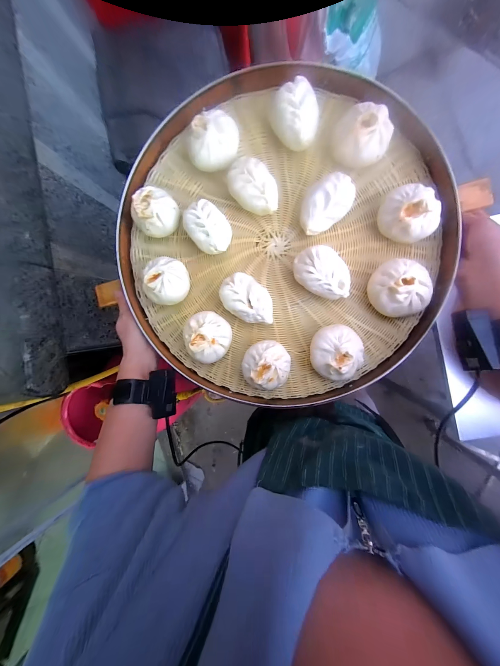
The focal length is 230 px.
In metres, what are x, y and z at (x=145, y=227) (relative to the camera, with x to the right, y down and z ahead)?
(-0.161, -0.162, 0.355)

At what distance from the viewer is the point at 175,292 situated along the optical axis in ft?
1.160

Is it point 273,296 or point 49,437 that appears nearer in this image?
point 273,296

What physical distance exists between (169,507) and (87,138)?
2.903ft

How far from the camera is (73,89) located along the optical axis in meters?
0.604

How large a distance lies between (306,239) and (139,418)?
36.6cm

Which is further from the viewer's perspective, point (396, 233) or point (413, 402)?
point (413, 402)

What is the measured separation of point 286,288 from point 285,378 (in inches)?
5.47

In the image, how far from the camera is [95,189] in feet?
2.103

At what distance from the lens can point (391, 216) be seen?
31.0 cm

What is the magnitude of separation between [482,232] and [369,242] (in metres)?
0.133

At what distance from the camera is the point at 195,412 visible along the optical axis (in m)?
1.267

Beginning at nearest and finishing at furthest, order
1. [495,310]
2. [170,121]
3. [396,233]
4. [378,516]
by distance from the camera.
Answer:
[378,516]
[495,310]
[396,233]
[170,121]

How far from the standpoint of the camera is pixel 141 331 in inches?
14.39

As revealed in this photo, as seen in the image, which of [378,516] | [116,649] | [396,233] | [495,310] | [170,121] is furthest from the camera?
[170,121]

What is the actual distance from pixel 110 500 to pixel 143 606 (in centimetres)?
13.4

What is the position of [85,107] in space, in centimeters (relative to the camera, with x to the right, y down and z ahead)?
(-45.2, -62.1, 64.1)

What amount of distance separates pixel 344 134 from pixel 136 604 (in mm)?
531

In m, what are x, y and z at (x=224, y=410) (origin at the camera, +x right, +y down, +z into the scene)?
(-0.142, 0.437, 1.296)

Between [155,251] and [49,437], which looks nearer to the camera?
[155,251]

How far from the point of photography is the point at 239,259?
1.220ft

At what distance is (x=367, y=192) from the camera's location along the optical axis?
342 millimetres

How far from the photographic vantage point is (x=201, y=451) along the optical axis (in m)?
1.312
